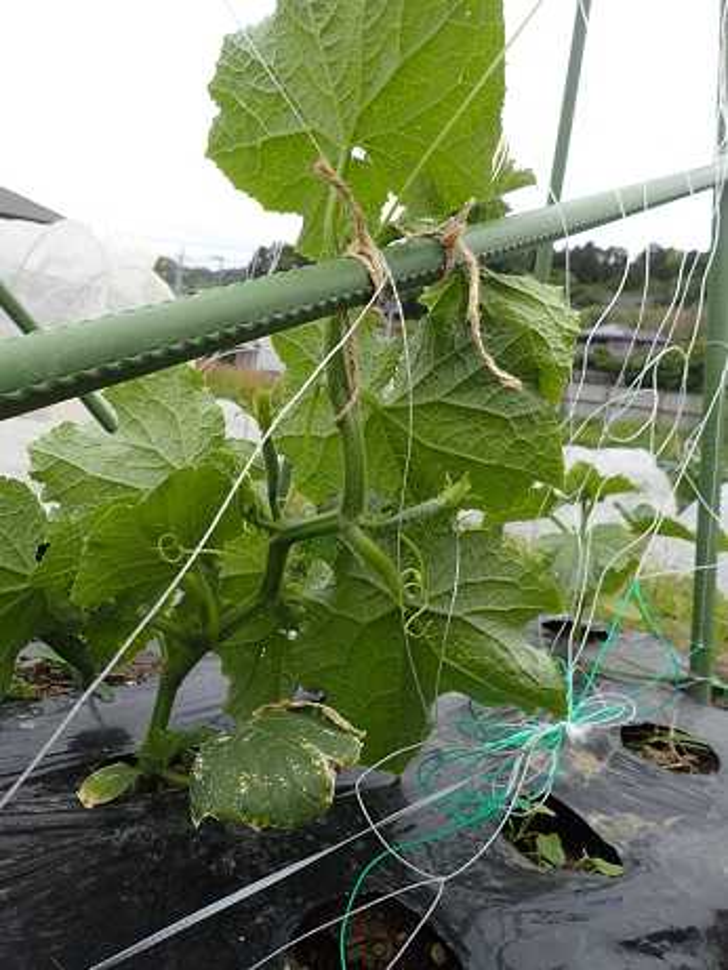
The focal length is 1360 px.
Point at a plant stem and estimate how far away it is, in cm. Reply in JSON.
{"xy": [348, 421], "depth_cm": 79.2}
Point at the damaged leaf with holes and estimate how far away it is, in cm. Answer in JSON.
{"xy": [274, 766], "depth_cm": 77.8}
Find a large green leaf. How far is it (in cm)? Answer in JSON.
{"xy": [417, 659], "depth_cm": 88.9}
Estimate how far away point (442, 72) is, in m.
0.76
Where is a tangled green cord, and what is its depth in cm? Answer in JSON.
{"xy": [520, 743], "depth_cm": 109.8}
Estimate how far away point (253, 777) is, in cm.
77.4
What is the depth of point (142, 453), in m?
0.93
